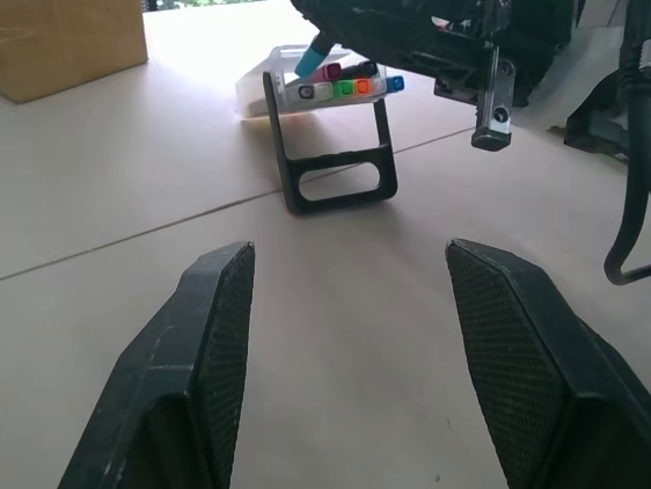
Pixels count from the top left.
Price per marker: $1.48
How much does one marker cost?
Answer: One marker costs $1.48.
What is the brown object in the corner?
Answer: A cardboard box
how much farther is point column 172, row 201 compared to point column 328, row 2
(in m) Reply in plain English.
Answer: Compared with point column 328, row 2, point column 172, row 201 is farther from the lens by 0.109 m.
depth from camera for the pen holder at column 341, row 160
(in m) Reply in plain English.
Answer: From where the picture was taken, the pen holder at column 341, row 160 is about 0.308 m away.
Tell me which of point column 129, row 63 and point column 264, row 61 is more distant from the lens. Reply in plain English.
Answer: As for point column 129, row 63 and point column 264, row 61, the farther away is point column 129, row 63.
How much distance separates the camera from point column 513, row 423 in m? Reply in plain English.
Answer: From where the picture was taken, point column 513, row 423 is about 0.072 m away.
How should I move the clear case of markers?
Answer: Keep it level and grip it gently so the markers don't fall out.
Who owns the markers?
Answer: Can't tell from the photo
